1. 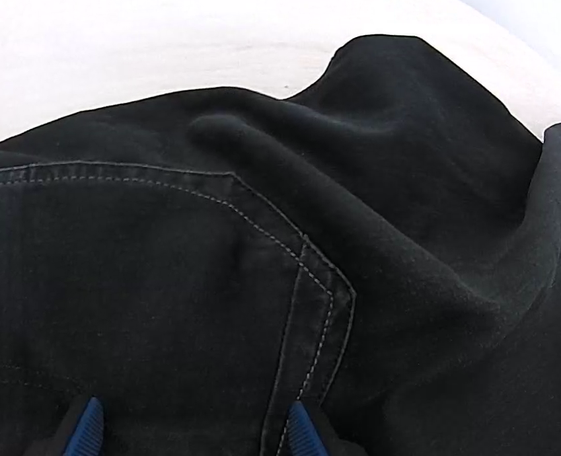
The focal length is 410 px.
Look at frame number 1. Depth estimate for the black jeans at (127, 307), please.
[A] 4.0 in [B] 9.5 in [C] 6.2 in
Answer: [A] 4.0 in
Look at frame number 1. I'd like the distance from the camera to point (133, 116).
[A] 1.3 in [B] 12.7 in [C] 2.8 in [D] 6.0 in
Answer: [D] 6.0 in
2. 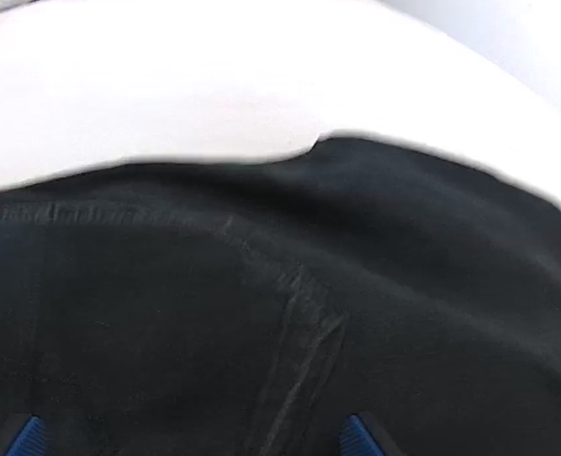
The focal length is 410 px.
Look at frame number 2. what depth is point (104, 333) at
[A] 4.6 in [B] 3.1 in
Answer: [A] 4.6 in
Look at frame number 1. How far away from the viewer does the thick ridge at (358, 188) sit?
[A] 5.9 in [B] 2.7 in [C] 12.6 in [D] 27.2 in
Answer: [A] 5.9 in
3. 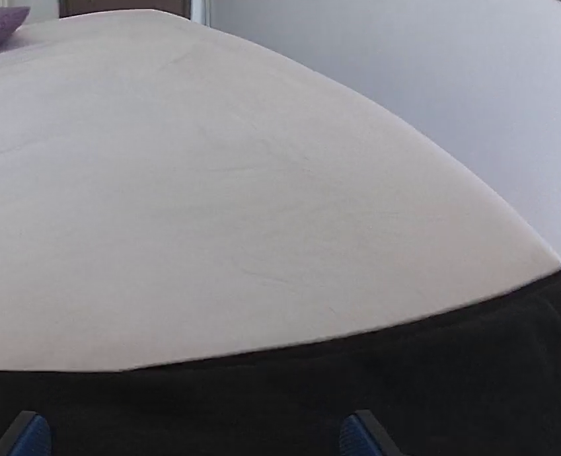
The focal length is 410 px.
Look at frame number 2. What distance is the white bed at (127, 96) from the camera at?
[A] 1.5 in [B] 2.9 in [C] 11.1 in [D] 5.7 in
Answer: [C] 11.1 in
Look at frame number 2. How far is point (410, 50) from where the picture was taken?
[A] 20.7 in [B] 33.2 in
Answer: [A] 20.7 in
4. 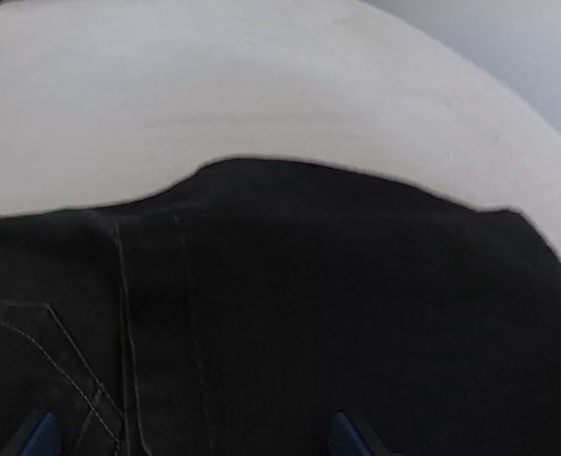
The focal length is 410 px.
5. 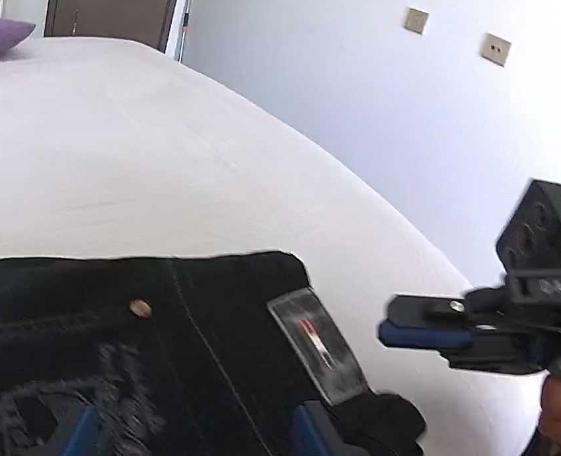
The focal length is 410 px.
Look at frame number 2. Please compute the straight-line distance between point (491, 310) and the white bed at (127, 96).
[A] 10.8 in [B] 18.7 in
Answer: [A] 10.8 in
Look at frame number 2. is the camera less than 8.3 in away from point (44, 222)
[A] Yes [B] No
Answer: [A] Yes
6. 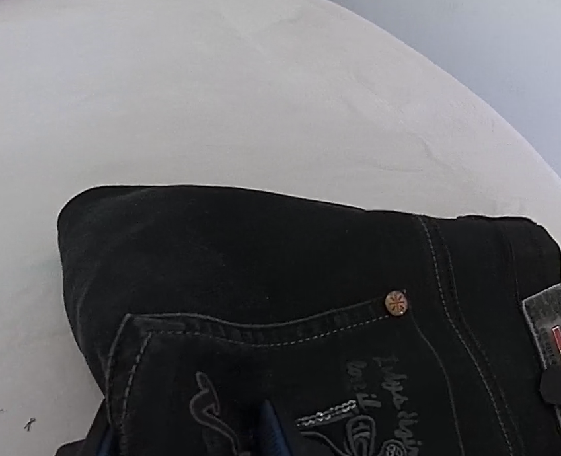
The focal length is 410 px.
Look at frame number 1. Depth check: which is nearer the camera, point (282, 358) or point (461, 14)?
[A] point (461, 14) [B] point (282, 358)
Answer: [B] point (282, 358)
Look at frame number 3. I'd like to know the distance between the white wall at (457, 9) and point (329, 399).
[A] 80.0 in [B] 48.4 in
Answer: [B] 48.4 in
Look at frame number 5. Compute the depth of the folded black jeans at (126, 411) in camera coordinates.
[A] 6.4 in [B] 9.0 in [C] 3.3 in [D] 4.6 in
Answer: [A] 6.4 in
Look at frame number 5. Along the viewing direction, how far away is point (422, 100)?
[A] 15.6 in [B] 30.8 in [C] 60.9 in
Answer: [C] 60.9 in
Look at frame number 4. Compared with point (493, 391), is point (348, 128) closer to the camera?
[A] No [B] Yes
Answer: [A] No
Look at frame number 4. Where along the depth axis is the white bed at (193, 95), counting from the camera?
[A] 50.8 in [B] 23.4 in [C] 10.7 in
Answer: [C] 10.7 in
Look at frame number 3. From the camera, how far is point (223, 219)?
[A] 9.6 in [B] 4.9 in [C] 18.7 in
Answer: [A] 9.6 in
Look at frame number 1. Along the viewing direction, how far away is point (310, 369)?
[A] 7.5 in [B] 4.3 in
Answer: [B] 4.3 in
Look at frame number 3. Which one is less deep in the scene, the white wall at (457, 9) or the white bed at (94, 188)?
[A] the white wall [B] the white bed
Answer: [B] the white bed
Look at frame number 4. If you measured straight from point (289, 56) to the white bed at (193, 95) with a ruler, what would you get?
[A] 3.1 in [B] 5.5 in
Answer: [B] 5.5 in
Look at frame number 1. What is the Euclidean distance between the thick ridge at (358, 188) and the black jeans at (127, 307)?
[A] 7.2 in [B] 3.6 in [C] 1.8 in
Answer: [B] 3.6 in
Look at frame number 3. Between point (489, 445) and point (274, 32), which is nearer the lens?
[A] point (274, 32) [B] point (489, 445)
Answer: [B] point (489, 445)
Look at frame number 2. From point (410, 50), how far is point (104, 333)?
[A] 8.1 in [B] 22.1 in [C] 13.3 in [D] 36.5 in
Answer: [B] 22.1 in
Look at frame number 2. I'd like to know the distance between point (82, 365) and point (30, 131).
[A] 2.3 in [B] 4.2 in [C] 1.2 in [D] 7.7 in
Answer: [D] 7.7 in
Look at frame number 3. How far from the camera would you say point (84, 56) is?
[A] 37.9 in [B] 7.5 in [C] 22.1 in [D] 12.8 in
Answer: [C] 22.1 in
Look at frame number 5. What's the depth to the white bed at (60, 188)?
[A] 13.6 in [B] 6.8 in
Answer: [A] 13.6 in
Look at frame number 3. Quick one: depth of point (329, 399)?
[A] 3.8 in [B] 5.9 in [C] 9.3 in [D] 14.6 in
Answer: [B] 5.9 in
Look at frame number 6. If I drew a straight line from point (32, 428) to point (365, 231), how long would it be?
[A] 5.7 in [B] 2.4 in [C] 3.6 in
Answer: [A] 5.7 in
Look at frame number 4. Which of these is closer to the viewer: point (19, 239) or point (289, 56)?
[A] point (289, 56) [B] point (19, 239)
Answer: [B] point (19, 239)
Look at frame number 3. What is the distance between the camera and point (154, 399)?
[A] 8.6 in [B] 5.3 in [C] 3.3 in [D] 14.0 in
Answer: [B] 5.3 in
